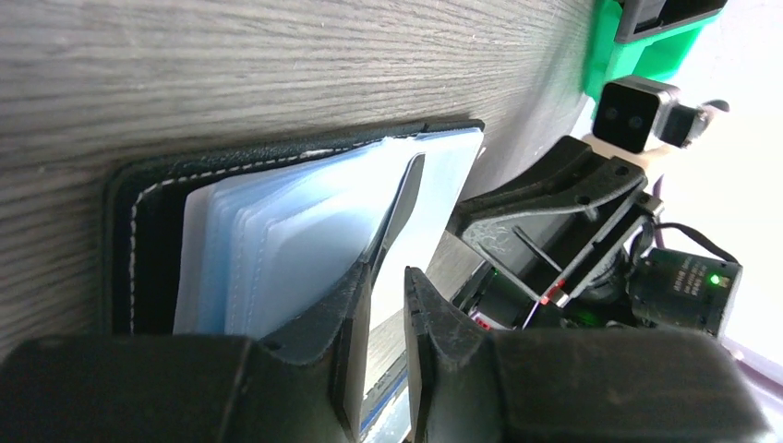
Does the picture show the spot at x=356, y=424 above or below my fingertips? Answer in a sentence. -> The spot at x=356, y=424 appears below the fingertips in the picture.
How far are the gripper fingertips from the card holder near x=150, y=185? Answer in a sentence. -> The gap from the gripper tips to the card holder near x=150, y=185 is around 9.9 cm.
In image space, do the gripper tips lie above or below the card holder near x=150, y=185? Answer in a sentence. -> The gripper tips appear below the card holder near x=150, y=185 in the photo.
